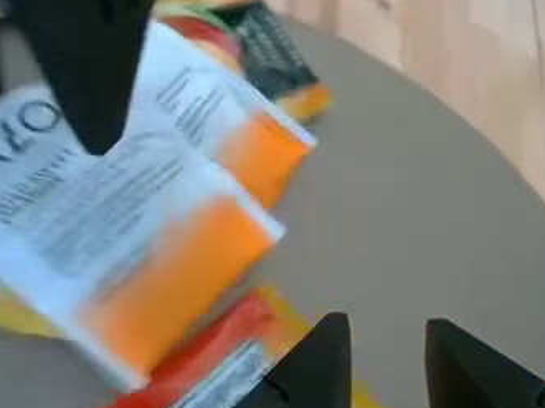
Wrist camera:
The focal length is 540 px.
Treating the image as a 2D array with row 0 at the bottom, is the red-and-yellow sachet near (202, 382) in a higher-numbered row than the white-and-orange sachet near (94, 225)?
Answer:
no
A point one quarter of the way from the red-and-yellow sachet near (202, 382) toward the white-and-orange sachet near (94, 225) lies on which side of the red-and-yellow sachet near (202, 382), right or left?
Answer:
left
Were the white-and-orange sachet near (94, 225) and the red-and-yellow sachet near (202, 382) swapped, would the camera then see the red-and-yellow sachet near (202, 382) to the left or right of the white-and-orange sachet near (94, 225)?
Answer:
left
